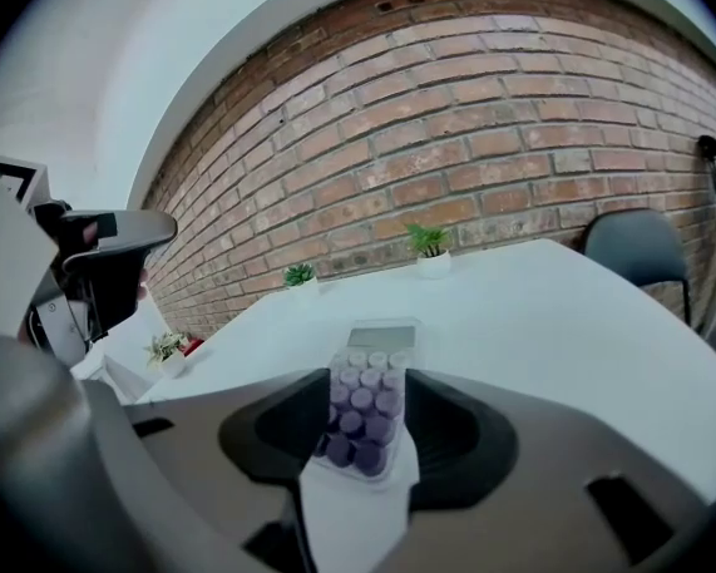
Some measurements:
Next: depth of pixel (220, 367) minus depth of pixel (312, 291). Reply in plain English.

Estimated -13.7 cm.

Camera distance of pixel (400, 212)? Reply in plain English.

It's about 37.9 cm away.

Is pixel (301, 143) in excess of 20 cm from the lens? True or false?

True.

